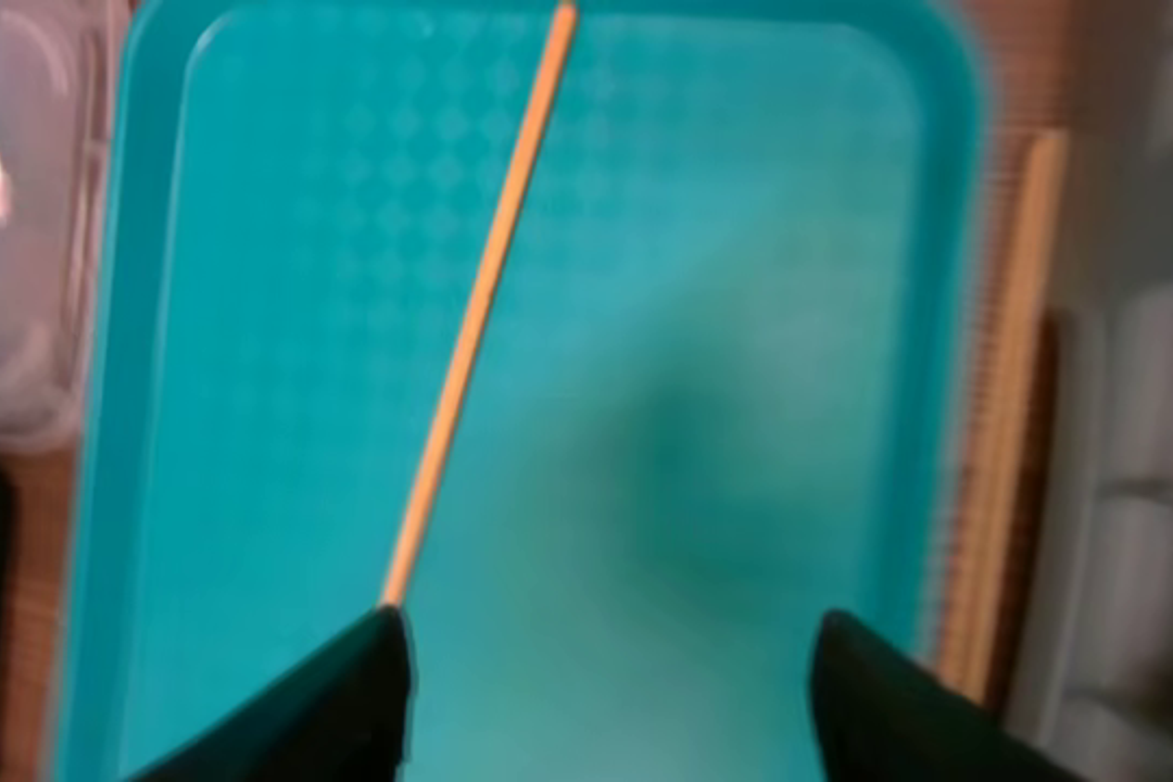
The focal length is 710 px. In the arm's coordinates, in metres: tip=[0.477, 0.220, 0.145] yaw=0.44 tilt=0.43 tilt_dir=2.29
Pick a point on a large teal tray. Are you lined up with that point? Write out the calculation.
Large teal tray: pixel (694, 498)
Going straight down, the gripper lands at: (664, 483)
Offset right in the image: about 0.011 m
Offset up in the image: about -0.005 m
Image right, in the arm's axes = (cos(yaw), sin(yaw)) = (cos(0.44), sin(0.44)) = (0.905, 0.426)
Image up, in the arm's axes = (-sin(yaw), cos(yaw)) = (-0.426, 0.905)
Move = offset right * image right + offset up * image up = 0.011 * (0.905, 0.426) + (-0.005) * (-0.426, 0.905) = (0.012, 0.000) m
Target = tip + move = (0.477, 0.220) + (0.012, 0.000) = (0.489, 0.220) m
Length of the move = sqrt(0.012^2 + 0.000^2) = 0.012 m
Lined up (within 0.02 m)? 0.012 < 0.02, so yes
